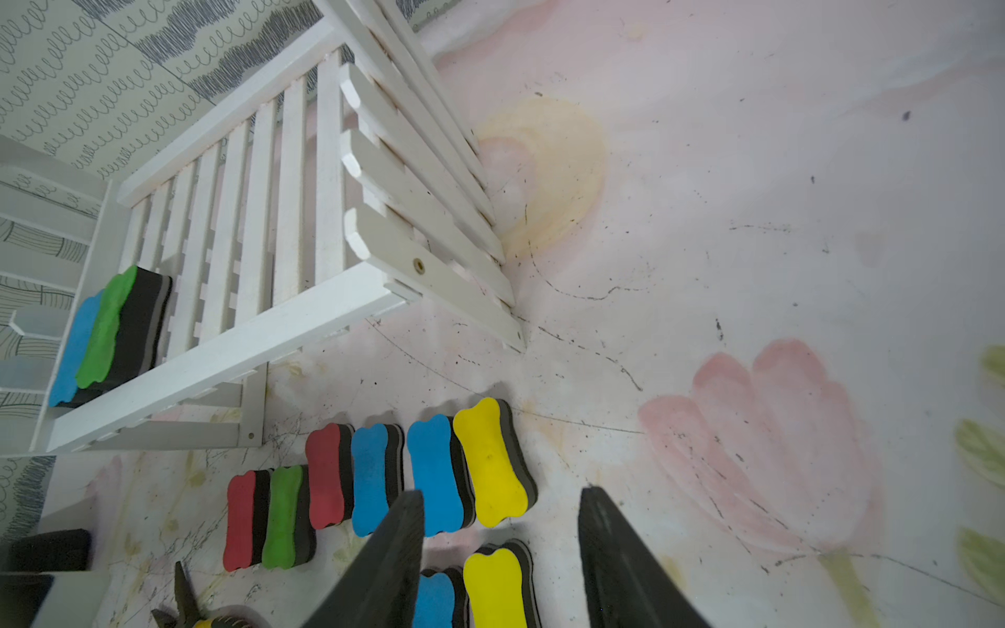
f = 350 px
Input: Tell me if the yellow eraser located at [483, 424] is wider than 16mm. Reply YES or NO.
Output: YES.
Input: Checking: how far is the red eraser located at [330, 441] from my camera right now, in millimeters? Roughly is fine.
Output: 292mm.
